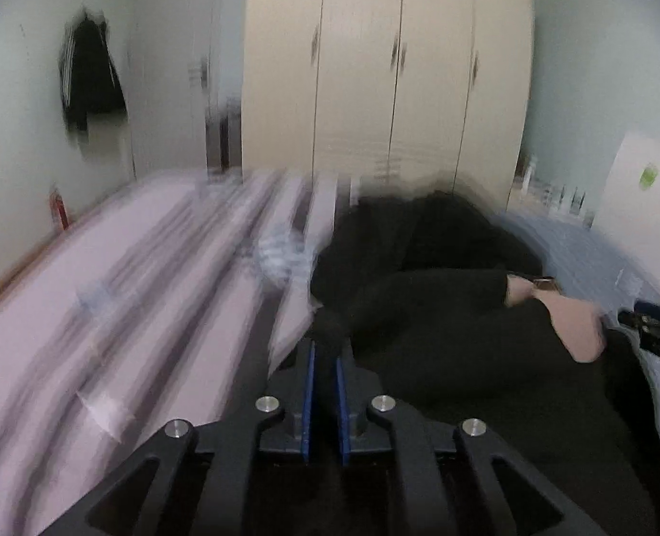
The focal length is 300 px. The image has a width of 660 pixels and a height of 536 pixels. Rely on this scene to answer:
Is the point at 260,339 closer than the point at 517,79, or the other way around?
the point at 260,339

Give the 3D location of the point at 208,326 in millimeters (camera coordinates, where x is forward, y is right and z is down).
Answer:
(347, -154, 74)

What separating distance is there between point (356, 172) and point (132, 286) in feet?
5.01

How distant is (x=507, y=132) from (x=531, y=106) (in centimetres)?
54.3

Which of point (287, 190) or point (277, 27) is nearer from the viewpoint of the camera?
point (287, 190)

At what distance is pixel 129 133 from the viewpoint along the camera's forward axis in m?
1.93

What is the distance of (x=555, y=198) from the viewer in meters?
1.40

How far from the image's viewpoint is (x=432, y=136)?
63.56 inches

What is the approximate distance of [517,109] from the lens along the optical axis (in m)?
1.33

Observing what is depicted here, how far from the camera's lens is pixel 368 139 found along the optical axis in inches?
63.90

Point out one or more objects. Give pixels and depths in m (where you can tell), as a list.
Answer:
- dark jacket (89, 74)
- pale striped sheet (117, 290): 0.382 m
- cream wardrobe (381, 74): 1.427 m
- black garment (453, 318)

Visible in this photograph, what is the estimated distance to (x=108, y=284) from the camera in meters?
0.39

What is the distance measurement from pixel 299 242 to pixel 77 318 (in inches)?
16.23

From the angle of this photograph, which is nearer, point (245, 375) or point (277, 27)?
point (245, 375)

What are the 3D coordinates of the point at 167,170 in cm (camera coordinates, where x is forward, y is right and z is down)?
(215.0, -138.0, -83.5)

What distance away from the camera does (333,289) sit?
38.3 cm

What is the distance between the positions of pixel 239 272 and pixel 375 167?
4.780 ft

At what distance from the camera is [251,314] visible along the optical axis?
0.37 m
